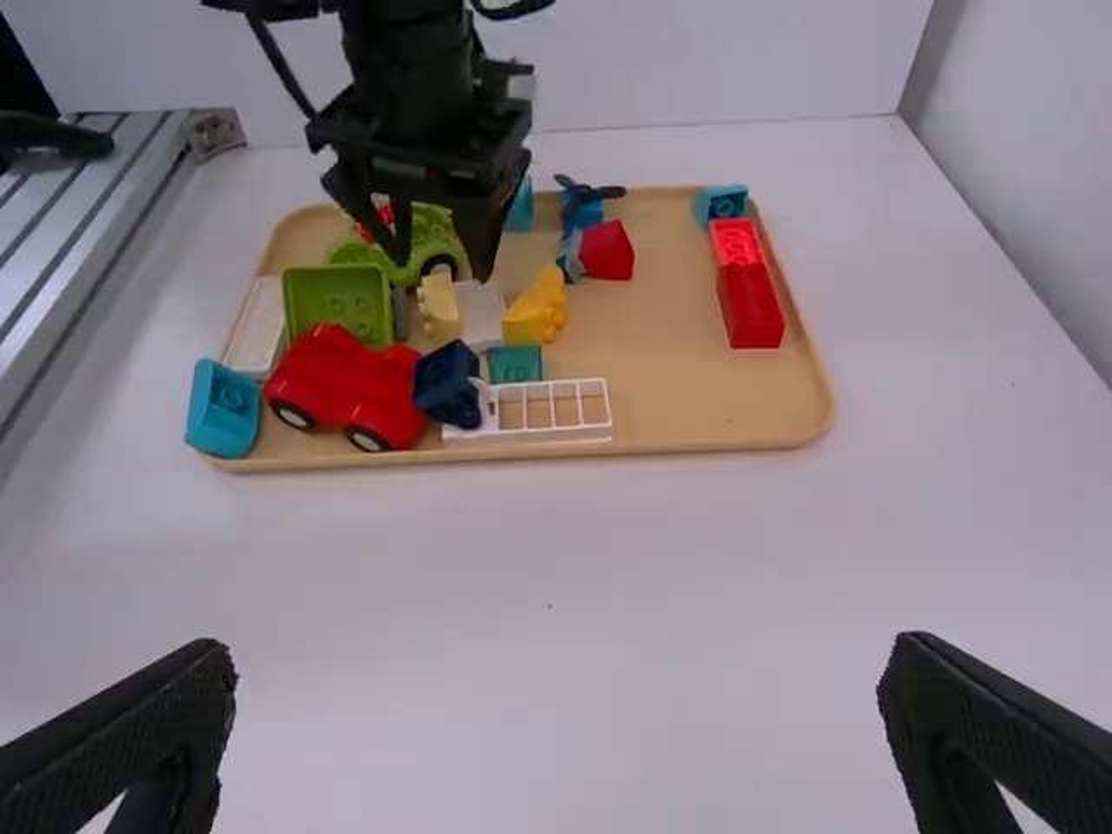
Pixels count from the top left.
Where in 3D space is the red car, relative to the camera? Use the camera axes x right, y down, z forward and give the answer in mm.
(-126, -24, 383)
